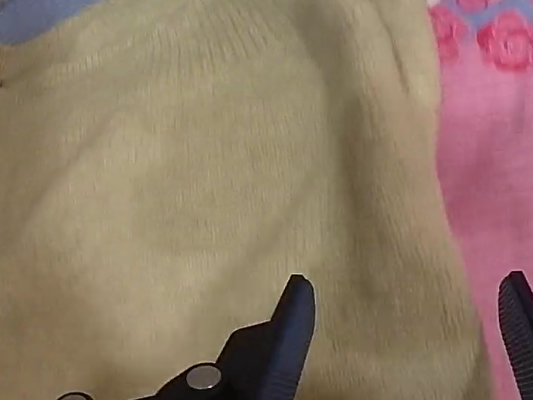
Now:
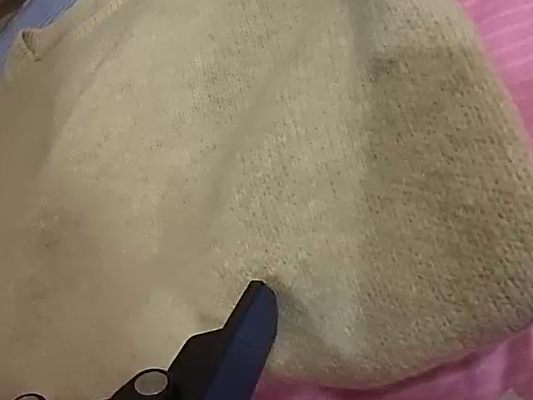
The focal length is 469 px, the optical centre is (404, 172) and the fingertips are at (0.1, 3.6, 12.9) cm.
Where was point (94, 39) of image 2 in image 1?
[66, 91]
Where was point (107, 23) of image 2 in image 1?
[80, 78]
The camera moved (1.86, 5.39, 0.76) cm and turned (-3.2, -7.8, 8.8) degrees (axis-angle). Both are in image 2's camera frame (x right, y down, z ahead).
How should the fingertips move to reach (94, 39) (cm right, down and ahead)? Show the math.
In image 1: (66, 91)
Lens distortion: too large to triangulate
Estimated depth ≈ 23.9 cm
Right of the camera ≈ -19.5 cm
Down from the camera ≈ -8.3 cm
Offset = (right, down, depth) - fingertips = (-19.5, -8.3, 23.9) - (0.1, 3.6, 12.9) = (-19.6, -11.9, 11.0) cm
Between the fingers? no
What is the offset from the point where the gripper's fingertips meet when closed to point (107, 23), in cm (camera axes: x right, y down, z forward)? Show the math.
In image 1: (80, 78)
Lens distortion: too large to triangulate
Estimated depth ≈ 23.9 cm
Right of the camera ≈ -18.5 cm
Down from the camera ≈ -9.3 cm
Offset = (right, down, depth) - fingertips = (-18.5, -9.3, 23.9) - (0.1, 3.6, 12.9) = (-18.6, -12.9, 11.0) cm
Between the fingers? no
